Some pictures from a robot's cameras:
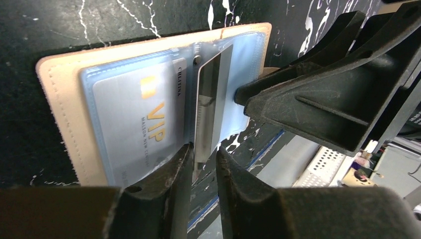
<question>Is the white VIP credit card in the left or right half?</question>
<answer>left</answer>
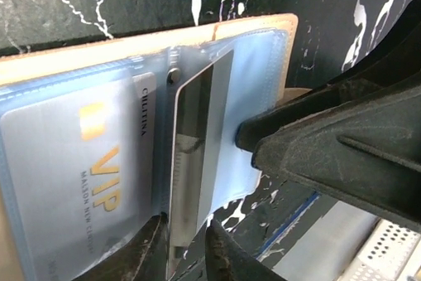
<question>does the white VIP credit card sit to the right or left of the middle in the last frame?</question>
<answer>left</answer>
